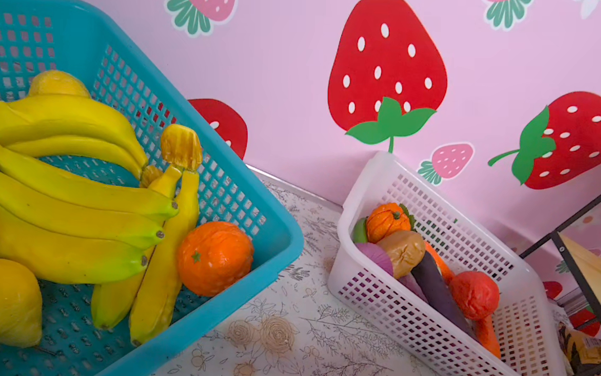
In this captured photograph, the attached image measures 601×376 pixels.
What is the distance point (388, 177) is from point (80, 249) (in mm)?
425

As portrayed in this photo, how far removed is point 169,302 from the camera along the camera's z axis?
321 mm

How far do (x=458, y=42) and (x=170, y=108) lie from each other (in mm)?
366

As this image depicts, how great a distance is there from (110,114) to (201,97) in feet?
0.50

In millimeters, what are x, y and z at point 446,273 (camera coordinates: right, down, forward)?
(243, 135, 550)

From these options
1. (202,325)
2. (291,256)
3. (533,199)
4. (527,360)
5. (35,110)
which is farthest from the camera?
(533,199)

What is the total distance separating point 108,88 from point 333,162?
30.7 cm

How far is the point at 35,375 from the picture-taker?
0.27m

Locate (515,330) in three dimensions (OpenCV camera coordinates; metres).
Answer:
(0.336, 0.207, 0.490)

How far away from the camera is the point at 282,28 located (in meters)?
0.48

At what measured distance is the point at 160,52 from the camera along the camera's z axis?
49.9 cm

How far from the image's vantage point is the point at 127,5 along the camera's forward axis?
18.48 inches

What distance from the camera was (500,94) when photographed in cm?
51.4

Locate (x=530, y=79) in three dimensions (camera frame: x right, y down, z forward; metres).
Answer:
(0.332, -0.144, 0.500)

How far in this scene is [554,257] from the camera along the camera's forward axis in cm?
71.1

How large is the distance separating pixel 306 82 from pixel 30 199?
334mm

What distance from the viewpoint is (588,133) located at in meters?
0.54

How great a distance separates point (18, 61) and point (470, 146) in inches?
22.74

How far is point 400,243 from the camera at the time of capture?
1.563ft

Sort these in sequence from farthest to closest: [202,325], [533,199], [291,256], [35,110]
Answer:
[533,199]
[35,110]
[291,256]
[202,325]

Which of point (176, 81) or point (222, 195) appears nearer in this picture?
point (222, 195)

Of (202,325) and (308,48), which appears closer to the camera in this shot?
(202,325)

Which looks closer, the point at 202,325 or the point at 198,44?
the point at 202,325
